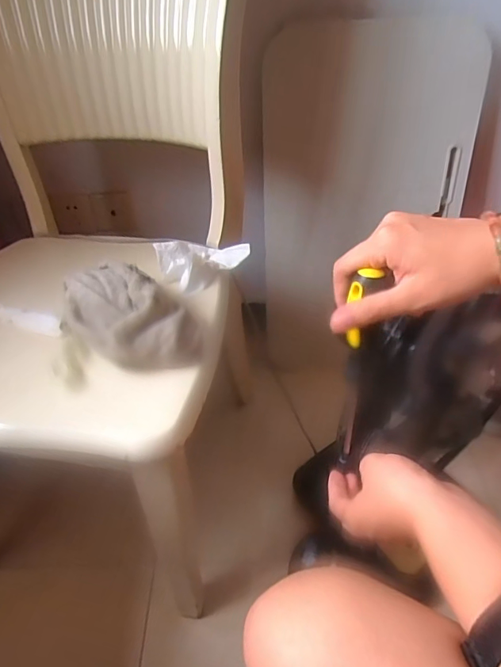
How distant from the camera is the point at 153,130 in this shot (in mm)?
690

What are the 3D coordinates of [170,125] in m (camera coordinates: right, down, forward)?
(-0.117, -0.306, 0.676)

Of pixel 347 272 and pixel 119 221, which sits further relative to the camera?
pixel 119 221

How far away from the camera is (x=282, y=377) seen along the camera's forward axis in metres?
0.95

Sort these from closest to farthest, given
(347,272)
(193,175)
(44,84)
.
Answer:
(347,272)
(44,84)
(193,175)

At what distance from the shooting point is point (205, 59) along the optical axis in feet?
2.08

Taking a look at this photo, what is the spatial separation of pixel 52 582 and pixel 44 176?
0.76m

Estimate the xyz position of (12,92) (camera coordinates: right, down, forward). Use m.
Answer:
(-0.349, -0.353, 0.672)

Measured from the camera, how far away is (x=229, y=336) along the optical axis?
0.97m

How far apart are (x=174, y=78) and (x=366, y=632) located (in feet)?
2.22

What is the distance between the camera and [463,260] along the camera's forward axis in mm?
311

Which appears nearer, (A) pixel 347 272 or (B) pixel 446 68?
(A) pixel 347 272

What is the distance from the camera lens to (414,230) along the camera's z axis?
32.0 centimetres

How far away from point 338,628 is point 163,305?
1.121 feet

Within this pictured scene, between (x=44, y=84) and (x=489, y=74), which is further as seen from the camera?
(x=489, y=74)

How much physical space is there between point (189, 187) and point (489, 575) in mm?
871

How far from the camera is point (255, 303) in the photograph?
1.13 meters

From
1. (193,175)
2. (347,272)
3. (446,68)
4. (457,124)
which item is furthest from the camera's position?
(193,175)

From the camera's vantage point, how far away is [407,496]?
1.055 feet

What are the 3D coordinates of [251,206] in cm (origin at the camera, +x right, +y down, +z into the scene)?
(0.3, -28.6, 103.3)

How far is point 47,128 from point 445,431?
2.663 ft

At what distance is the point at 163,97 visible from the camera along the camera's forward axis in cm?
66.3

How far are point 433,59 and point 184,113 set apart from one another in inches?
16.38
